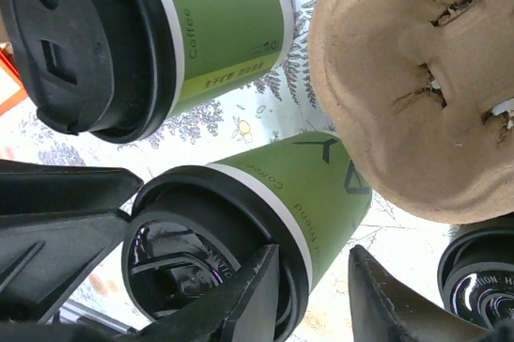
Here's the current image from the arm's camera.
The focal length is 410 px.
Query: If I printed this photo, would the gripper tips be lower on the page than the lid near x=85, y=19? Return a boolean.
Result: true
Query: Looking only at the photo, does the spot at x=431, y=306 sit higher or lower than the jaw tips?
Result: lower
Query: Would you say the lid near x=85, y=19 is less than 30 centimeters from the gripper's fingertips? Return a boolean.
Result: true
